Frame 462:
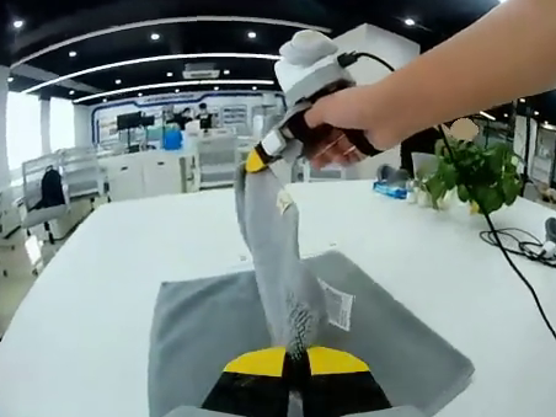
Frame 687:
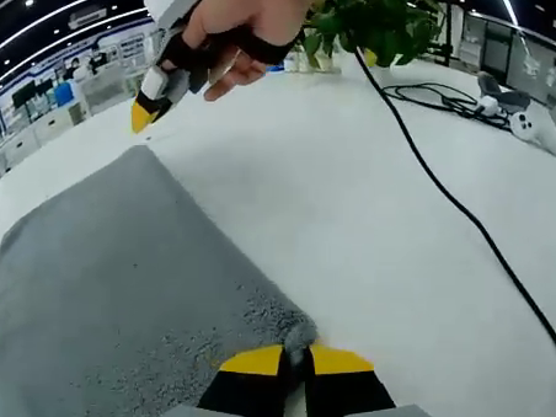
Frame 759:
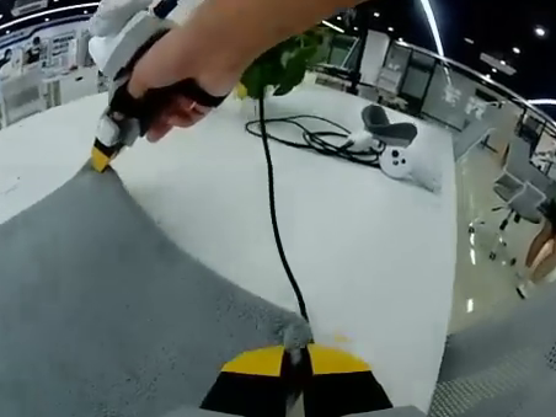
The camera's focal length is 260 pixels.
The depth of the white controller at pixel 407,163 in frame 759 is 44cm.
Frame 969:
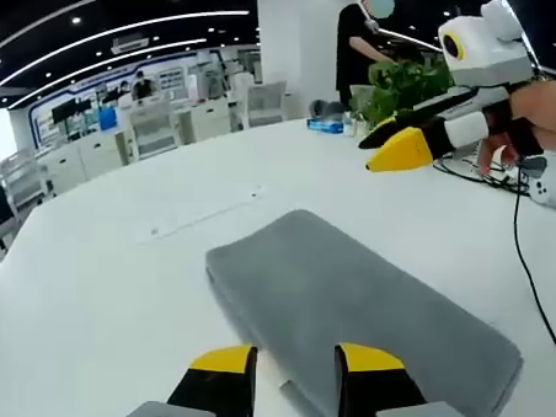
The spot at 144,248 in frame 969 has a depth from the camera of 39cm.
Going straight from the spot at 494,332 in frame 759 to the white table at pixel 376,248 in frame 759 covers 16cm.
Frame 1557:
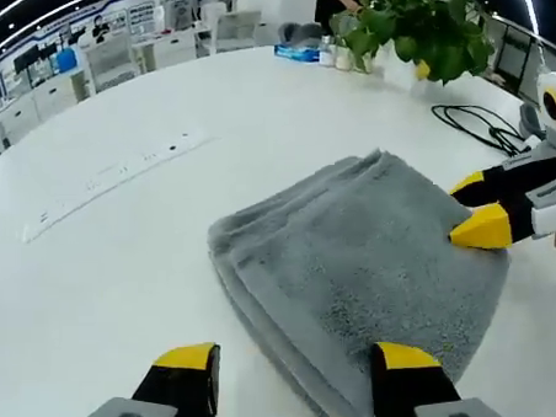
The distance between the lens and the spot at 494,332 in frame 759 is 14cm.
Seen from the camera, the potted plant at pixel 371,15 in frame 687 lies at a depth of 44cm.
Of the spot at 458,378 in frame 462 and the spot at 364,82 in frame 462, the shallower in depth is the spot at 458,378 in frame 462.
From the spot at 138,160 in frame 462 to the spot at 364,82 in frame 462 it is 297cm.
